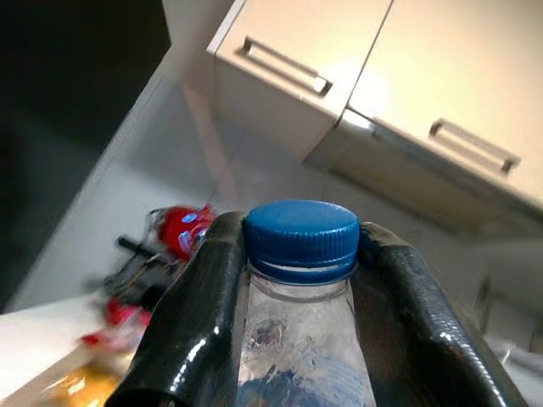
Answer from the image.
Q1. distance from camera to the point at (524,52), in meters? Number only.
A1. 0.835

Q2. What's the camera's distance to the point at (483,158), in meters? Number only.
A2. 0.736

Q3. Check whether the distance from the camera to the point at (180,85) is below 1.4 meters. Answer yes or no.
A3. Yes

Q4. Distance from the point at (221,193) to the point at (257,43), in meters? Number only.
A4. 0.415

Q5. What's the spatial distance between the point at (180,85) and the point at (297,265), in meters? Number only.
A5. 1.000

